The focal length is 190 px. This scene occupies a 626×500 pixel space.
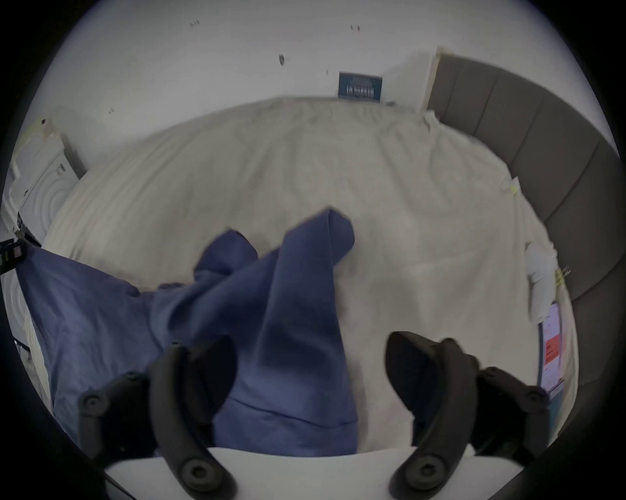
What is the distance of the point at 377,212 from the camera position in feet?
0.637

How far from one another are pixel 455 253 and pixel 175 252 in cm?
31.0

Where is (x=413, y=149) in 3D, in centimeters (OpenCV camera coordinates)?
(18.3, -18.6, 27.6)

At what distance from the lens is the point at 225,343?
2.71 inches

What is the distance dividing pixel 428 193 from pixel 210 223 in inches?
10.98

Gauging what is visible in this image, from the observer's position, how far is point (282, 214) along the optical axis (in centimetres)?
19.6

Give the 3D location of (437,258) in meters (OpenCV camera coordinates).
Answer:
(0.126, 0.008, 0.161)

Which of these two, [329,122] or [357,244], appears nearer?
[357,244]

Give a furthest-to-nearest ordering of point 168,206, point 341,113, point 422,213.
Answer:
point 341,113, point 168,206, point 422,213

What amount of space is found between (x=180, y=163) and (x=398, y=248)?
40.5 cm

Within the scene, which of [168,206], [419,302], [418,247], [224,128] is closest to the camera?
[419,302]

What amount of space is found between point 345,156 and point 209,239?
22.3 cm

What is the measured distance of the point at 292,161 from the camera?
25.3 cm

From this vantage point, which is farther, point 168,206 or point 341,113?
point 341,113

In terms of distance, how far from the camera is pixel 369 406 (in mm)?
101

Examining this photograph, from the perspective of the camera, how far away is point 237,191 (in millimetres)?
220

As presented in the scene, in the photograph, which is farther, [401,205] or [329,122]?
[329,122]

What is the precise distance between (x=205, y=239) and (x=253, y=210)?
63 millimetres

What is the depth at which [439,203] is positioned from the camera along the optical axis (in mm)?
201

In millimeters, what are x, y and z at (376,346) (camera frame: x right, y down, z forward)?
(48, 74, 125)

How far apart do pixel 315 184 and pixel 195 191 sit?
0.579ft

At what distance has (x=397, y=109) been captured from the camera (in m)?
0.466

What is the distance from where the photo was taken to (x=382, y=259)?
0.163 meters
